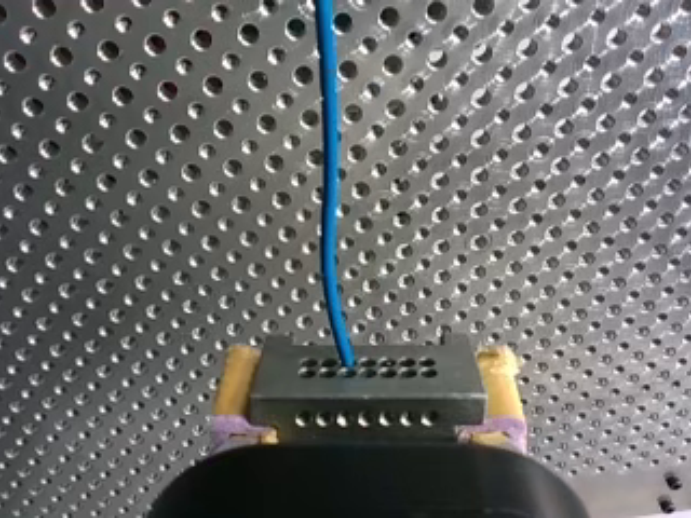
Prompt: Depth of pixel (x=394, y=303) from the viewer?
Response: About 366 millimeters.

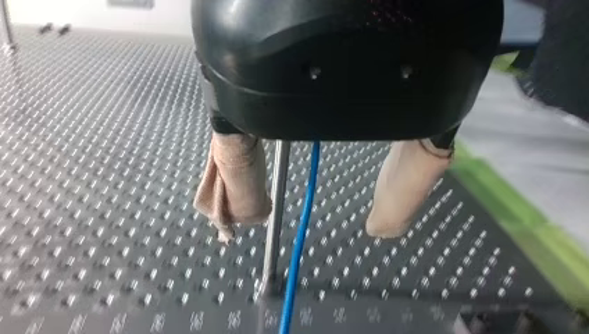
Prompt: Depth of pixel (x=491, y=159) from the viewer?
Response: About 460 millimeters.

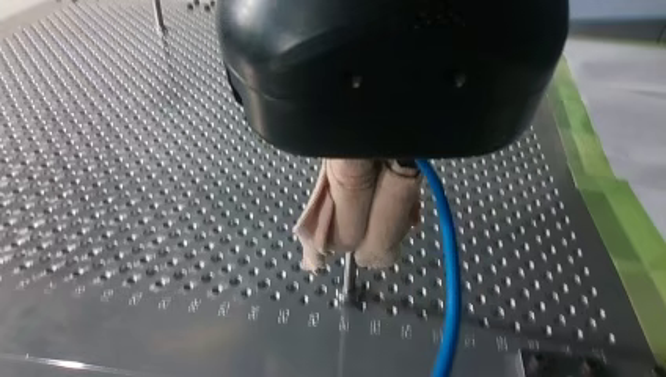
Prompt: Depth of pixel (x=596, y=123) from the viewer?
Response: About 543 millimeters.

